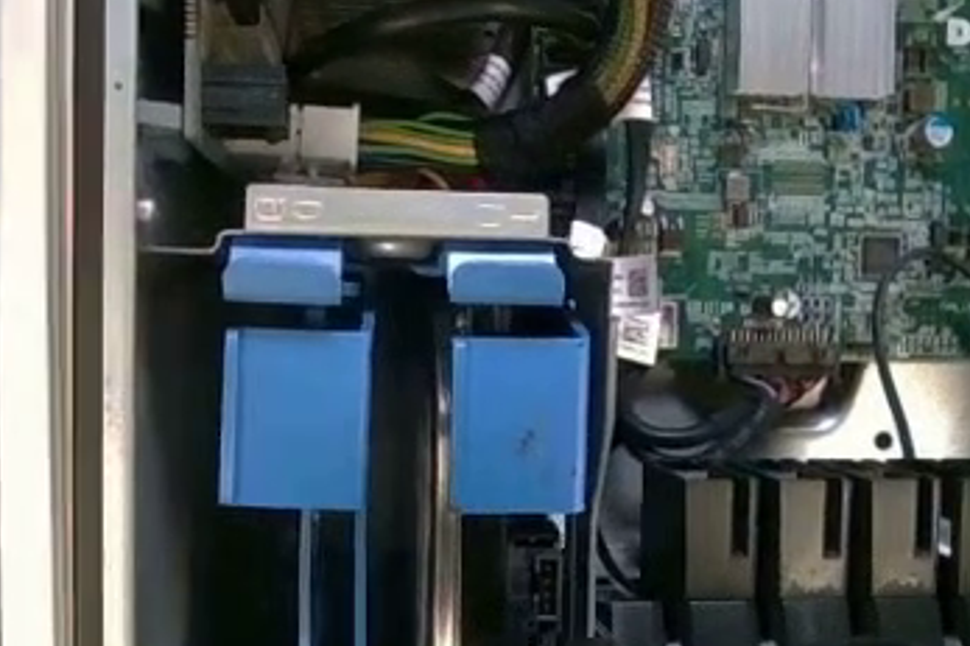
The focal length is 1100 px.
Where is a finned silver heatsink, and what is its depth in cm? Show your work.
Pixel: (812, 1)
Endpoints: (728, 19), (895, 19)
Size in the image = 895 − 728 = 167 px
Actual size ≈ 4.7 cm
Distance from the camera = focal length × actual size / size in the image = 1100 × 4.7 / 167 = 31.0 cm
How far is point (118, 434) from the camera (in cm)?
14.5
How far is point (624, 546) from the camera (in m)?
0.30
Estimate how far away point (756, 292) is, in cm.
30.9
